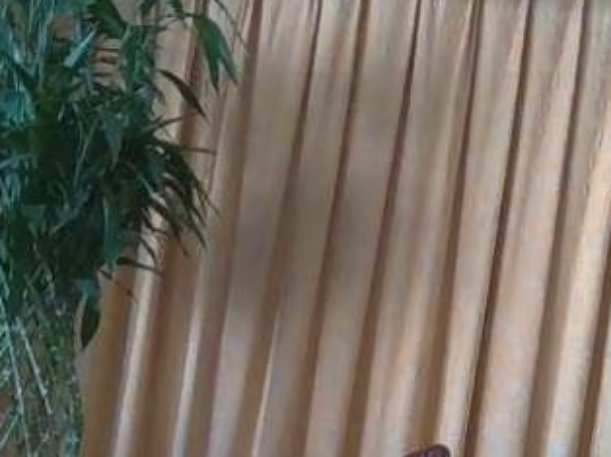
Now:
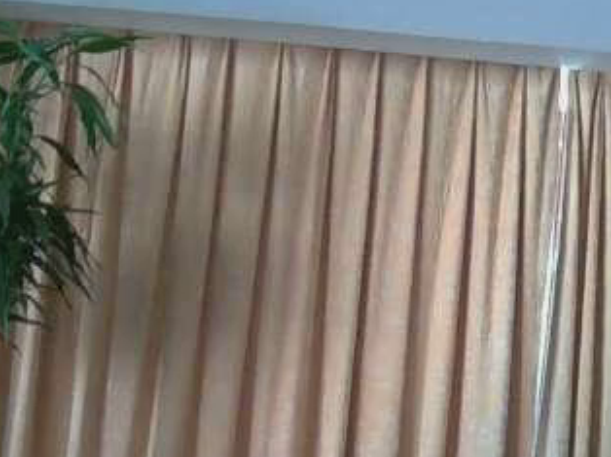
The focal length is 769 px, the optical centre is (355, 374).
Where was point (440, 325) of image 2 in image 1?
[583, 289]
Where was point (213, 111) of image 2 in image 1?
[344, 49]
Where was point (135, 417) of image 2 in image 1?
[249, 372]
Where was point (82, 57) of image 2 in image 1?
out of view
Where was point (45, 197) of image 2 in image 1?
[162, 135]
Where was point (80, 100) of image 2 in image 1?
[205, 33]
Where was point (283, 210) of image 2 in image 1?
[414, 158]
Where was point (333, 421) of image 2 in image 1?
[457, 389]
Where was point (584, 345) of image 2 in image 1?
out of view
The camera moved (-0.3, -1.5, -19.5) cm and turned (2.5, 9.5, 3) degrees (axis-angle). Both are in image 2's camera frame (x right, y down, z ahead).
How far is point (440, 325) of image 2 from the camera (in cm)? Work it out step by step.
Match in image 1: (583, 289)
Lens distortion: small
Corrected for the turn = (583, 289) rotated by (-2.5, -9.5, -3) degrees = (445, 317)
Disparity in y = 317 − 325 = -8 px, too small to triangulate
Estimated depth ≈ 261.8 cm
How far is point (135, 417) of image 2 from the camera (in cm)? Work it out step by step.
Match in image 1: (249, 372)
Lens distortion: small
Corrected for the turn = (249, 372) rotated by (-2.5, -9.5, -3) degrees = (116, 415)
Disparity in x = 116 − 135 = -19 px
Pixels from centre = 116 − 355 = -239 px
Depth = (focal length × move right − pixels from centre × move ahead) ÷ disparity = (769 × (-0.3) − (-239) × (-19.5)) ÷ (-19) = (-230.7 − 4660.5) ÷ (-19) = -4891.2 ÷ (-19) = 257.4 cm
